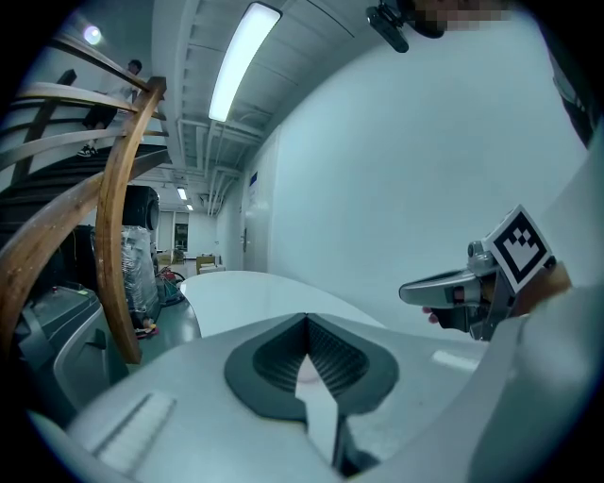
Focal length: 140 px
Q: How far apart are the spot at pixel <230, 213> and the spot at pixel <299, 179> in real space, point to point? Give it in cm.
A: ~241.4 centimetres
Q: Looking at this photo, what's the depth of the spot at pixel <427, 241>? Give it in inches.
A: ~13.7 inches
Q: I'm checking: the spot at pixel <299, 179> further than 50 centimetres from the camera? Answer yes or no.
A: yes
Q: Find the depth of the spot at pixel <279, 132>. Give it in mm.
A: ~1117 millimetres
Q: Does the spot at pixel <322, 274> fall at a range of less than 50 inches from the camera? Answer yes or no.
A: yes
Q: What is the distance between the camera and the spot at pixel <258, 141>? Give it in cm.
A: ~155.3 centimetres
